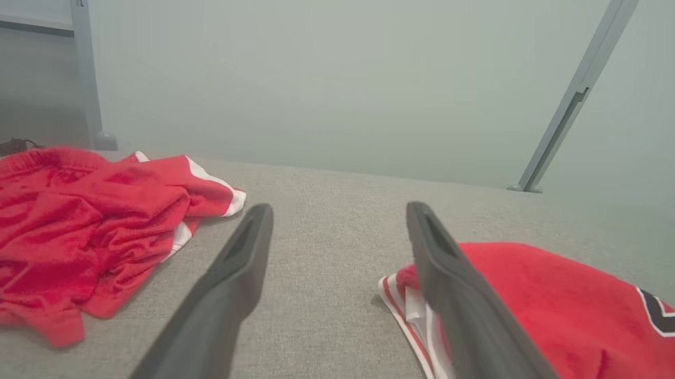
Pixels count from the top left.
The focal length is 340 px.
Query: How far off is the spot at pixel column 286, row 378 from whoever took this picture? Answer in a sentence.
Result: The range from the camera to the spot at pixel column 286, row 378 is 19.0 centimetres.
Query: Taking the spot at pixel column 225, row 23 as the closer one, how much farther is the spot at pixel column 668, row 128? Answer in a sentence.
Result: The camera's distance to the spot at pixel column 668, row 128 is greater than its distance to the spot at pixel column 225, row 23 by 22.9 centimetres.
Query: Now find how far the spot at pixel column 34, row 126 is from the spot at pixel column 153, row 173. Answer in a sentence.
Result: The spot at pixel column 153, row 173 and the spot at pixel column 34, row 126 are 134.9 centimetres apart.
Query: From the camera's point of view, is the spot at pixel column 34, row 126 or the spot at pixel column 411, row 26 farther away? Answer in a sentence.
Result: Looking at the spot at pixel column 411, row 26 and the spot at pixel column 34, row 126, the one further back is the spot at pixel column 34, row 126.
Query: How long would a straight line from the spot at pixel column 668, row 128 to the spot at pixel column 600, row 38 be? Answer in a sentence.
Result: The straight-line distance between the spot at pixel column 668, row 128 and the spot at pixel column 600, row 38 is 37.2 centimetres.
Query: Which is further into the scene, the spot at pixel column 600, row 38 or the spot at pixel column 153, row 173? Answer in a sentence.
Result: Between the spot at pixel column 600, row 38 and the spot at pixel column 153, row 173, the more distant from the lens is the spot at pixel column 600, row 38.
